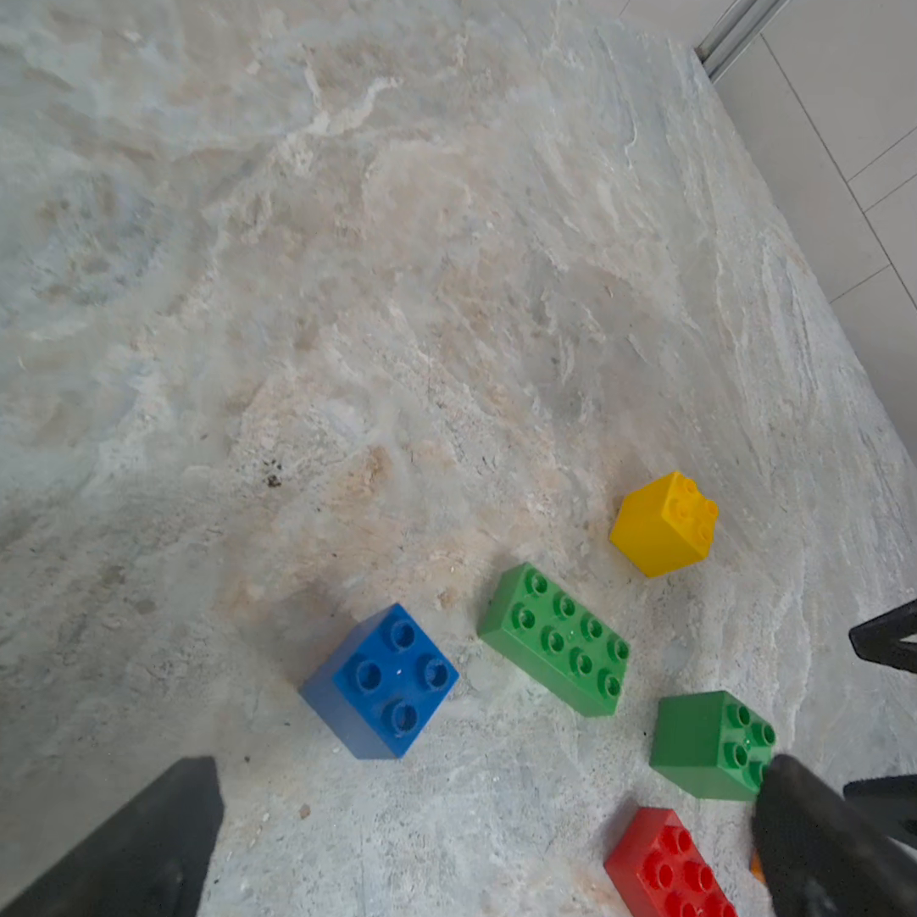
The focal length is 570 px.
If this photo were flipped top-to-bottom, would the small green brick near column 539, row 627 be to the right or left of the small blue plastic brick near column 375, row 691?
right

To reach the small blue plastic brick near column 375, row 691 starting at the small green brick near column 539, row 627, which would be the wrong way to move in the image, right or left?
right

